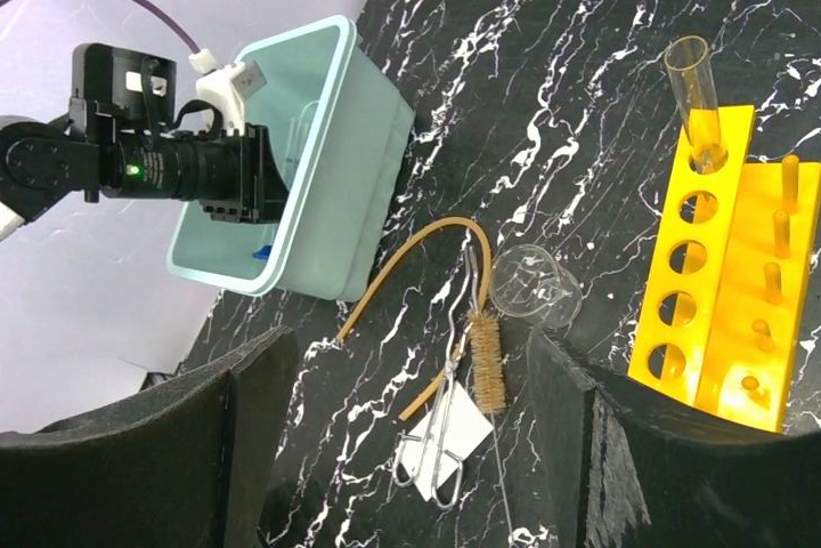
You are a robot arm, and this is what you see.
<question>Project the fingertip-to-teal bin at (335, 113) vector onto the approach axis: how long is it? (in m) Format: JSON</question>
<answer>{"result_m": 0.346}</answer>
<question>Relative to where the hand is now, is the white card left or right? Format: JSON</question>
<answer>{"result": "right"}</answer>
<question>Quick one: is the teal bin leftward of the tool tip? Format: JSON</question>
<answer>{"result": true}</answer>
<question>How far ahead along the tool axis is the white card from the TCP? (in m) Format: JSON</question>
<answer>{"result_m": 0.101}</answer>
